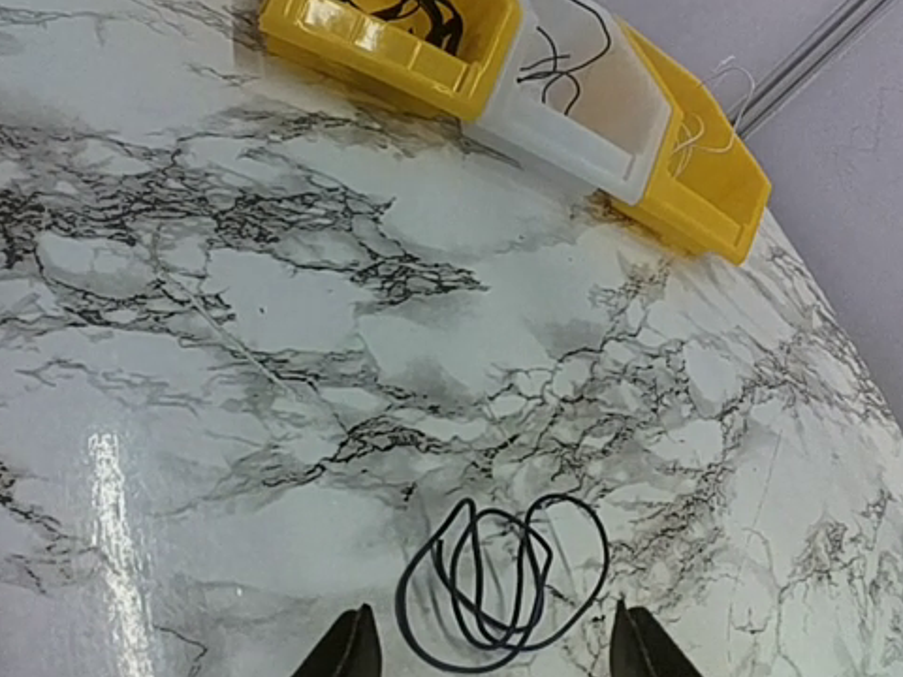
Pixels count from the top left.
Which side of centre, left or right, is the only one the part of the white plastic bin @ column 604, row 145 is absent from?
=> Left
The white plastic bin @ column 604, row 145 would linger in the frame longest under a pan in which direction, left or right?
=> Right
